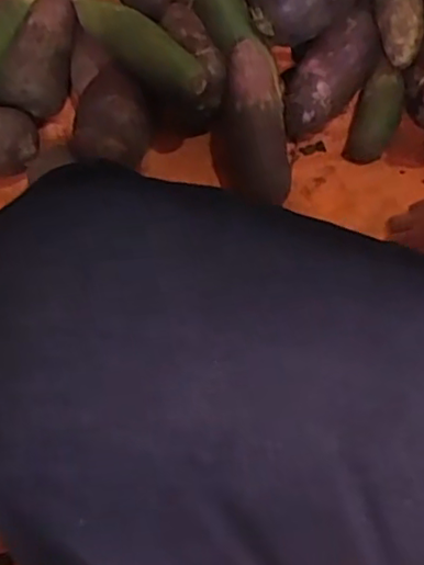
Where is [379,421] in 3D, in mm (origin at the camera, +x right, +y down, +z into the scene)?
(56, 47, 225)

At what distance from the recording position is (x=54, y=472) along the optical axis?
0.721 feet

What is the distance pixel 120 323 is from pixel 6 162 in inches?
22.47

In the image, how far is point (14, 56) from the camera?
2.418 ft

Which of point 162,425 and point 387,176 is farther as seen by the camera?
point 387,176

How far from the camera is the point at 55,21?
0.764 meters

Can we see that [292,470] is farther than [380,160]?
No

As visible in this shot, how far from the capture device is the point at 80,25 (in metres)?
0.767

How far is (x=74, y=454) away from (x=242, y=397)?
54mm

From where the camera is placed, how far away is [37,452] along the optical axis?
216 mm

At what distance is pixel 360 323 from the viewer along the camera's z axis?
0.756ft

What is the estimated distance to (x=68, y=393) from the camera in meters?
0.206

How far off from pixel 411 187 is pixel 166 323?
1.970ft

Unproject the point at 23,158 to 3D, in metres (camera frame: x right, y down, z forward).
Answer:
(-0.194, -0.129, 0.736)

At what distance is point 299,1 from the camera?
0.722 metres

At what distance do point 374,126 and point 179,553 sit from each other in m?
0.612

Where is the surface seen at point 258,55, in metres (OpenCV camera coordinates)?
(0.050, -0.238, 0.723)

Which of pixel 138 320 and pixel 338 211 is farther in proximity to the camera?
pixel 338 211

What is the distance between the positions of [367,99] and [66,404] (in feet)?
2.058

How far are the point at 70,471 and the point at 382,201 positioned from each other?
1.947 ft

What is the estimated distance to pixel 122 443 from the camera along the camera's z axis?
21.0 centimetres
